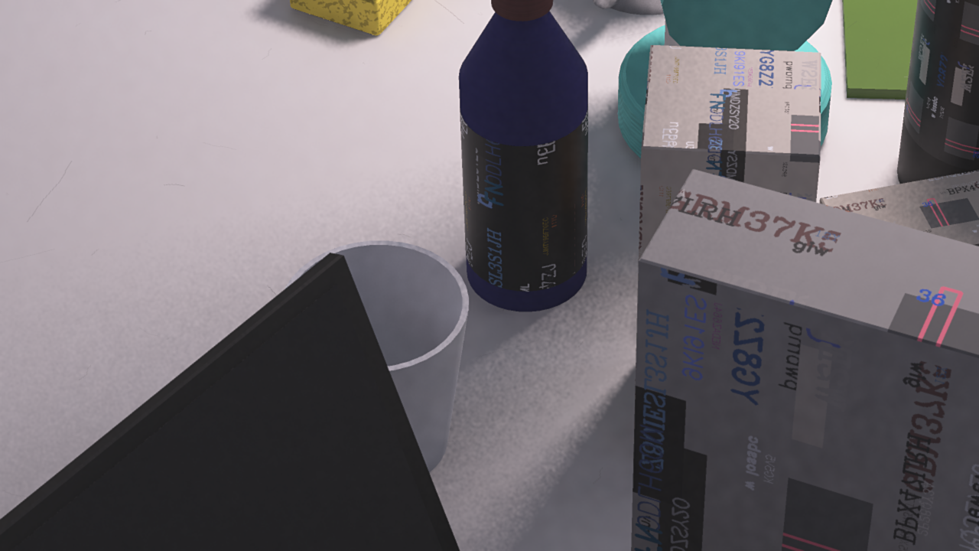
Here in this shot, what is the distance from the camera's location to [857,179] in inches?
52.59

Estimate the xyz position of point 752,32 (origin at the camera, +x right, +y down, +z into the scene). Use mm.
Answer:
(138, -127, 1269)

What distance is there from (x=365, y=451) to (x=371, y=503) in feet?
0.078

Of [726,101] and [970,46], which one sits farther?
[970,46]

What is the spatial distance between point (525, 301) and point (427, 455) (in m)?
0.125

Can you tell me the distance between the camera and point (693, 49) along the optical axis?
3.597 feet

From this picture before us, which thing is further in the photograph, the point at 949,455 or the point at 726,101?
the point at 726,101

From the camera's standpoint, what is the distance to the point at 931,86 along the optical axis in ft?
4.139

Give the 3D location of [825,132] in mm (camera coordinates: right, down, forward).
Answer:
(188, -80, 1353)

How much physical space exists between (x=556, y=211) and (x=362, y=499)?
0.850 feet

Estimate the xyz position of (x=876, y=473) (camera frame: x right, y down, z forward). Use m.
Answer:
(0.142, 0.073, 0.888)

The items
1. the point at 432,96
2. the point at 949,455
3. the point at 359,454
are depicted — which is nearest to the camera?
the point at 949,455

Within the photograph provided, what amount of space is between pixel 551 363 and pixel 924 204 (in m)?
0.205

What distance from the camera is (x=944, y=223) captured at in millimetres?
1206

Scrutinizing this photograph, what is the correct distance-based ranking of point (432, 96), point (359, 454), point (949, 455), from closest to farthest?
point (949, 455) < point (359, 454) < point (432, 96)

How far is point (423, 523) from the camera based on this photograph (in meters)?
1.042

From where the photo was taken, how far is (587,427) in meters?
1.205

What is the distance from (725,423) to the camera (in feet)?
2.969

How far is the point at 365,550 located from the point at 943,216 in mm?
368

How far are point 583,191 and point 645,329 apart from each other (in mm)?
350

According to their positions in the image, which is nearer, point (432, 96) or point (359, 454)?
point (359, 454)

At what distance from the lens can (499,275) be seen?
4.109ft

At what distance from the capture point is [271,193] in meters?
1.339
